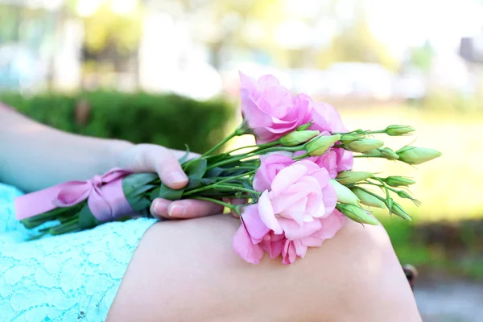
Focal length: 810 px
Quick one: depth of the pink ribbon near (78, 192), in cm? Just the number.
91.6
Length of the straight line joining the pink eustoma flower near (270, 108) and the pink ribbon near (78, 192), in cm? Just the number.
25.2
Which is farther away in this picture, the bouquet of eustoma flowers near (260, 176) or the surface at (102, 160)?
surface at (102, 160)
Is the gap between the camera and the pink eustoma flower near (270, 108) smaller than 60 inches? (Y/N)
Y
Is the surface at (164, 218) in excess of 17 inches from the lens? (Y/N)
Y
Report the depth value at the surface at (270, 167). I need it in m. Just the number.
0.762
